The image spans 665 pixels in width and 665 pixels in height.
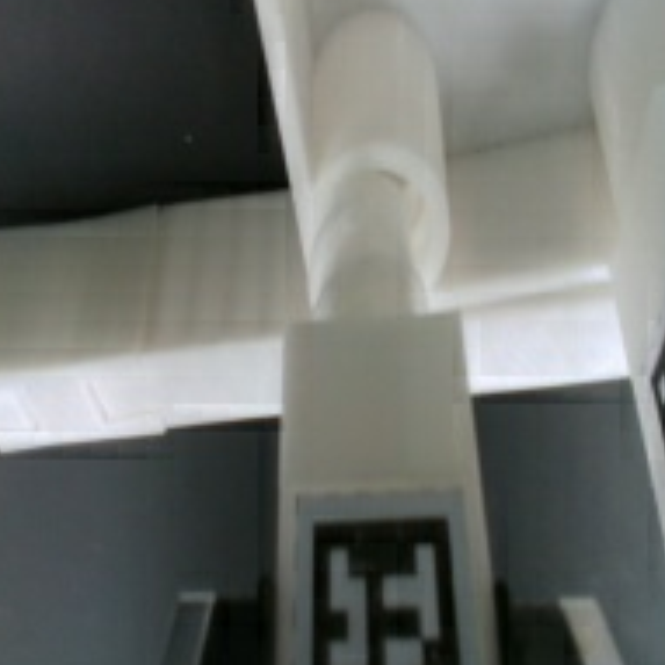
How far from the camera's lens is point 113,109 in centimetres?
14.4

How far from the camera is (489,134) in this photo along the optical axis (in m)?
0.143

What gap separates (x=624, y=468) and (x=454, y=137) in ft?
0.433

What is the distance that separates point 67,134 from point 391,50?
87 millimetres

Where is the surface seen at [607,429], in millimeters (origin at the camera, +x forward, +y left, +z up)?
(210, -106, -21)

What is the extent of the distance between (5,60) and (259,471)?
0.124 metres

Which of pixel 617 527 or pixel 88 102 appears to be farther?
pixel 617 527

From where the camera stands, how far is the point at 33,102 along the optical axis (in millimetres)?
143

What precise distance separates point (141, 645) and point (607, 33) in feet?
0.948

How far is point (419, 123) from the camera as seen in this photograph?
0.108 meters

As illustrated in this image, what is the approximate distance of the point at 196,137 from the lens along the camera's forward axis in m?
0.147

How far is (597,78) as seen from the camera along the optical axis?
0.416 ft

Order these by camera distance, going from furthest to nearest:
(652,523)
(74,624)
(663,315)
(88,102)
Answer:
(74,624)
(652,523)
(88,102)
(663,315)

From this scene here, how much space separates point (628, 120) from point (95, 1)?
0.119m

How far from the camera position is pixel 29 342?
0.481 ft

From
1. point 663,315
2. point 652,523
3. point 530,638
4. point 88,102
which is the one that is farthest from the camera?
point 652,523

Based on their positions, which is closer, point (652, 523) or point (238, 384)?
point (238, 384)

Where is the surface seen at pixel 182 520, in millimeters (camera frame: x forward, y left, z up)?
(245, 66, -47)

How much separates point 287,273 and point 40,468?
139mm

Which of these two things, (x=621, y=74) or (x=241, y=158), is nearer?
(x=621, y=74)

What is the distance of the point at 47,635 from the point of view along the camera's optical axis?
0.307m

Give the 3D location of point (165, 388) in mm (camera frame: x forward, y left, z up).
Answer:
(147, 44, -8)

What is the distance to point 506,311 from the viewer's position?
133 mm
